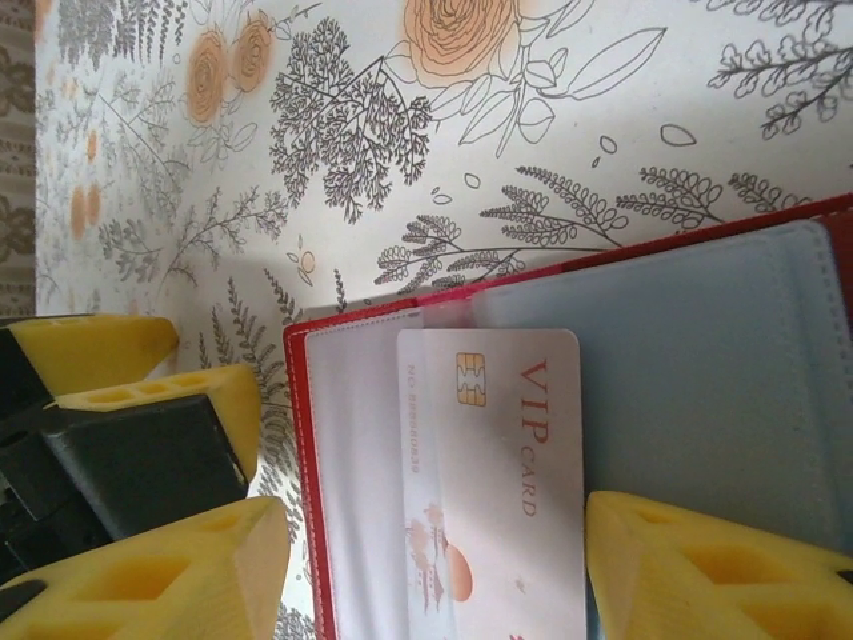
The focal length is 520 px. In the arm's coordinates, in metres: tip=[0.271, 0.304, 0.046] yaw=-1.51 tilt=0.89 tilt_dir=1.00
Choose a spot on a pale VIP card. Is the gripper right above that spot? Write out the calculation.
Pale VIP card: at (489, 396)
Spot straight below the gripper: (512, 490)
Offset right in the image ≈ -0.005 m
Offset up in the image ≈ 0.019 m
Image right, in the arm's axes = (cos(yaw), sin(yaw)) = (cos(-1.51), sin(-1.51)) = (0.061, -0.998)
Image up, in the arm's axes = (-sin(yaw), cos(yaw)) = (0.998, 0.061)
Move = offset right × image right + offset up × image up = -0.005 × (0.061, -0.998) + 0.019 × (0.998, 0.061) = (0.019, 0.006) m
Goal = tip + move = (0.271, 0.304) + (0.019, 0.006) = (0.290, 0.310) m
Distance to move = √(0.019² + 0.006²) = 0.01992 m
Lined up (within 0.02 m)? 0.01992 < 0.02, so yes
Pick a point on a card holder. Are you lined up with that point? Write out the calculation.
Card holder: at (715, 343)
Spot straight below the gripper: (512, 490)
Offset right in the image ≈ 0.039 m
Offset up in the image ≈ 0.031 m
Image right, in the arm's axes = (cos(yaw), sin(yaw)) = (cos(-1.51), sin(-1.51)) = (0.061, -0.998)
Image up, in the arm's axes = (-sin(yaw), cos(yaw)) = (0.998, 0.061)
Move = offset right × image right + offset up × image up = 0.039 × (0.061, -0.998) + 0.031 × (0.998, 0.061) = (0.033, -0.037) m
Goal = tip + move = (0.271, 0.304) + (0.033, -0.037) = (0.304, 0.267) m
Distance to move = √(0.033² + (-0.037)²) = 0.050 m
Lined up (within 0.02 m)? 0.050 ≥ 0.02, so no
